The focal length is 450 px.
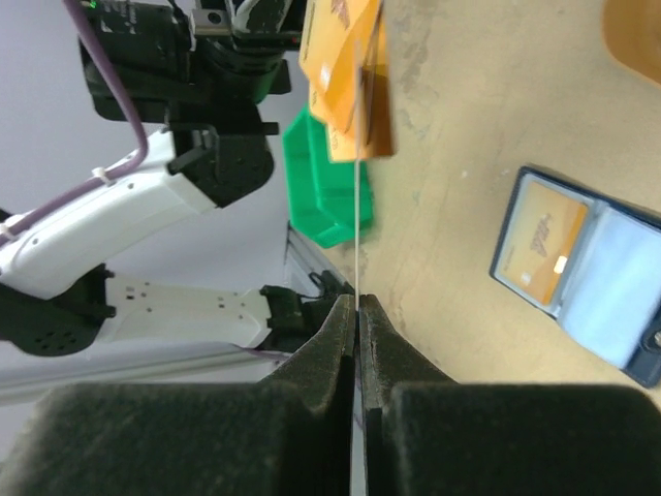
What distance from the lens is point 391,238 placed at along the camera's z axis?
1.844 feet

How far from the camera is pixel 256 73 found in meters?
0.291

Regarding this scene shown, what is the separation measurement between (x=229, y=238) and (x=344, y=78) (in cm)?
73.3

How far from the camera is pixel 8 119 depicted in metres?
0.669

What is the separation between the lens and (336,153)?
0.189 metres

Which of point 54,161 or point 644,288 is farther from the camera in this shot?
point 54,161

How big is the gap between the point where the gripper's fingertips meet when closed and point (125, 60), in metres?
0.220

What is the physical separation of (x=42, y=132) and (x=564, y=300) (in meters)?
0.733

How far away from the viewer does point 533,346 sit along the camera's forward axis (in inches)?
14.32

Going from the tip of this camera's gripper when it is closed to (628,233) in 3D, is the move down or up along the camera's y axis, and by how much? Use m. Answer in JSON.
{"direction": "up", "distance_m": 0.027}

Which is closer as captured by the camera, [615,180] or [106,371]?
[615,180]

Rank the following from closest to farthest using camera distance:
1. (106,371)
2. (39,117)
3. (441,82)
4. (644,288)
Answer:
(644,288), (441,82), (39,117), (106,371)

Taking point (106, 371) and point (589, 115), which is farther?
point (106, 371)

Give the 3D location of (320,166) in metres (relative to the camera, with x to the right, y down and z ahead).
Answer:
(-0.012, -0.104, 0.580)

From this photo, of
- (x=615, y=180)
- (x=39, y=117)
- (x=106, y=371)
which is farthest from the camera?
(x=106, y=371)

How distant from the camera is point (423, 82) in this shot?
48.2cm

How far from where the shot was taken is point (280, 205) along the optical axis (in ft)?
2.908

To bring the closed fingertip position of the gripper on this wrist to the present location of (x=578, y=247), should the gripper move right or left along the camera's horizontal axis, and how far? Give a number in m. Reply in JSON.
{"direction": "right", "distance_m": 0.169}

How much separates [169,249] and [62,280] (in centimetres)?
44.4

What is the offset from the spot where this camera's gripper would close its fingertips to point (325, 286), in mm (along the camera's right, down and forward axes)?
(-16, 45, 575)

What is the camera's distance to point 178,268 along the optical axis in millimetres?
857

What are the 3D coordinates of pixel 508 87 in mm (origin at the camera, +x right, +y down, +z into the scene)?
(152, -137, 373)

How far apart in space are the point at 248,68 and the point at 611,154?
24.7 cm

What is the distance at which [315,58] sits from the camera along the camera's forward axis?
7.50 inches

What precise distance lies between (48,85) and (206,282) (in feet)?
1.335

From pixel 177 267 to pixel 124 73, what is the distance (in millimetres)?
618

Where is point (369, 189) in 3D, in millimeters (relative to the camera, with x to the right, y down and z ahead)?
(53, -79, 605)
